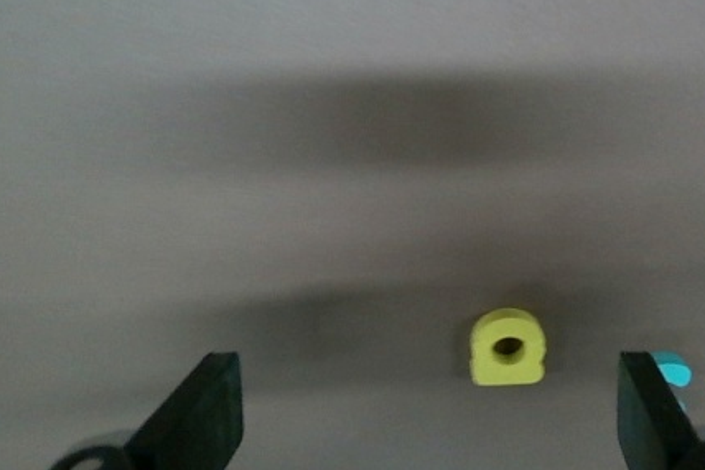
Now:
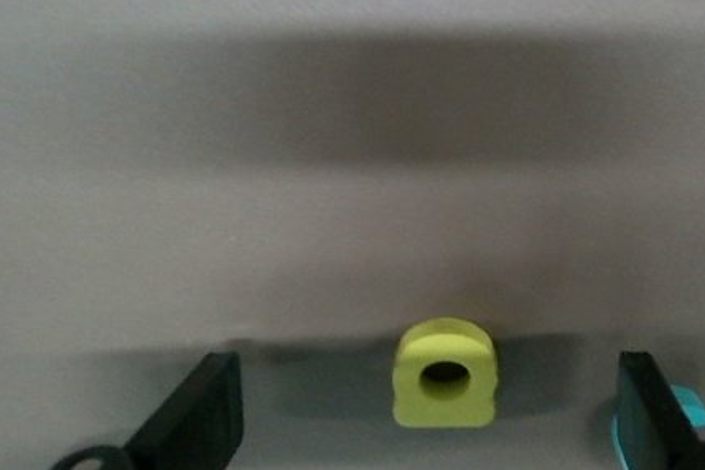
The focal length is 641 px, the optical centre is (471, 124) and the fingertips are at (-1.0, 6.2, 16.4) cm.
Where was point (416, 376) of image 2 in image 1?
[488, 350]
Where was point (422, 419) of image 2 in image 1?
[494, 379]
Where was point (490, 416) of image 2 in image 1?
[541, 374]
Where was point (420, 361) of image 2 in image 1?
[490, 339]
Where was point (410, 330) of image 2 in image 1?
[481, 318]
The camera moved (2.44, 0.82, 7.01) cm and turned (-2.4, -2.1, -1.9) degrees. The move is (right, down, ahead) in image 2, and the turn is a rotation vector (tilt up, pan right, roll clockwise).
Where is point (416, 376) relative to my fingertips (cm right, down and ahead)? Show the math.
In image 1: (488, 350)
Lens distortion: small
Without the rotation = (488, 350) rotated by (2.4, 2.1, 1.9) degrees = (504, 321)
Disparity in x = 504 - 416 = 88 px
Pixels from centre = 504 - 471 = 33 px
Depth = (focal length * move right - pixels from centre * move ahead) / disparity = (641 * 2.44 - 33 * 7.01) / 88 = (1564.04 - 231.33) / 88 = 1332.71 / 88 = 15.1 cm
Right of the camera = (x - centre x) * depth / focal length = (416 - 471) * 15.1 / 641 = -1.3 cm
Down from the camera = (y - centre y) * depth / focal length = (376 - 124) * 15.1 / 641 = 5.9 cm
Offset = (right, down, depth) - fingertips = (-1.3, 5.9, 15.1) - (-1.0, 6.2, 16.4) = (-0.3, -0.3, -1.3) cm
Between the fingers? yes
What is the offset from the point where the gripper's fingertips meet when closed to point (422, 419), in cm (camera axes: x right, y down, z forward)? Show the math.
In image 1: (494, 379)
Lens distortion: small
Without the rotation = (494, 379) rotated by (2.4, 2.1, 1.9) degrees = (509, 350)
Disparity in x = 509 - 422 = 87 px
Pixels from centre = 509 - 471 = 38 px
Depth = (focal length * move right - pixels from centre * move ahead) / disparity = (641 * 2.44 - 38 * 7.01) / 87 = (1564.04 - 266.38) / 87 = 1297.66 / 87 = 14.9 cm
Right of the camera = (x - centre x) * depth / focal length = (422 - 471) * 14.9 / 641 = -1.1 cm
Down from the camera = (y - centre y) * depth / focal length = (419 - 124) * 14.9 / 641 = 6.9 cm
Offset = (right, down, depth) - fingertips = (-1.1, 6.9, 14.9) - (-1.0, 6.2, 16.4) = (-0.1, 0.7, -1.5) cm
Between the fingers? yes
